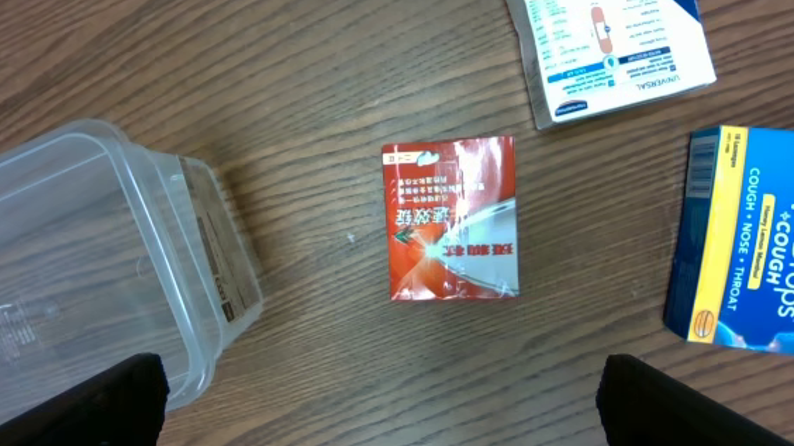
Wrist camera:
with the container at x=93, y=272 as reference, is the small red box at x=446, y=177 up or down in the image
=> up
Across the image, toward the small red box at x=446, y=177, which way does the container at x=93, y=272 need to go? Left or right?
=> right
Is the small red box at x=446, y=177 more than 2.1 in wide?
=> Yes
